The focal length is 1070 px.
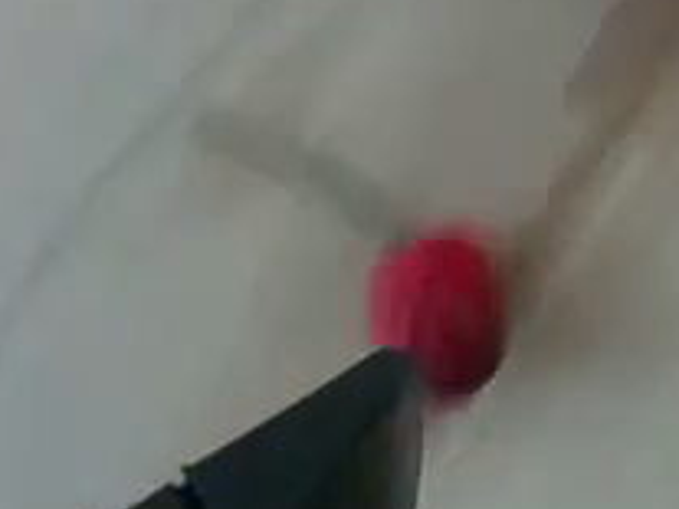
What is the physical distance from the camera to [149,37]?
0.494 ft

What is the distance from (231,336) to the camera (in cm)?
15.7

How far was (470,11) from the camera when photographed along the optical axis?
14.2 cm

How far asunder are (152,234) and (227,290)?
0.042 ft

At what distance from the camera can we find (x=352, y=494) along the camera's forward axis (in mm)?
82

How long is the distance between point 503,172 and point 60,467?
0.08 m

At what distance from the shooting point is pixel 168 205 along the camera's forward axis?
0.15 m

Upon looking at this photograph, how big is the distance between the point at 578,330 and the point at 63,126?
0.251 feet

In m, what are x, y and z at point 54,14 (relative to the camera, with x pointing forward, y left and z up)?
(0.152, 0.037, 0.032)

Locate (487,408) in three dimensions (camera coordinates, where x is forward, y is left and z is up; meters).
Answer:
(0.153, -0.021, -0.022)

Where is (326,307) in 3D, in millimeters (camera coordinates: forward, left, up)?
(154, 1, -7)

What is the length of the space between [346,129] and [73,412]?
5.7cm

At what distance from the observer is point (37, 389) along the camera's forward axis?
16.4 cm

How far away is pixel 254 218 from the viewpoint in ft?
0.50

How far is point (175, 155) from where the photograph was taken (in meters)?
0.15

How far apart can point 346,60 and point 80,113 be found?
0.122ft

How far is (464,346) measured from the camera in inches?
5.41
